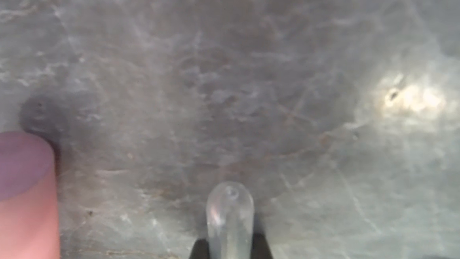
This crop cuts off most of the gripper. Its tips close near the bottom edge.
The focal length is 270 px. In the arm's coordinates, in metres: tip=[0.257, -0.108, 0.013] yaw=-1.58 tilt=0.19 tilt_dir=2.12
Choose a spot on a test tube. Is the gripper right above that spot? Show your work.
Test tube: at (229, 202)
Where the gripper would land: (224, 247)
Offset right in the image ~ 0.002 m
Offset up in the image ~ 0.024 m
Image right, in the arm's axes = (cos(yaw), sin(yaw)) = (cos(-1.58), sin(-1.58)) = (-0.009, -1.000)
Image up, in the arm's axes = (-sin(yaw), cos(yaw)) = (1.000, -0.009)
Move = offset right * image right + offset up * image up = 0.002 * (-0.009, -1.000) + 0.024 * (1.000, -0.009) = (0.024, -0.002) m
New position = tip + move = (0.257, -0.108) + (0.024, -0.002) = (0.281, -0.110) m
Distance to move = sqrt(0.024**2 + (-0.002)**2) = 0.024 m
Lined up (within 0.02 m)? 0.024 >= 0.02, so no
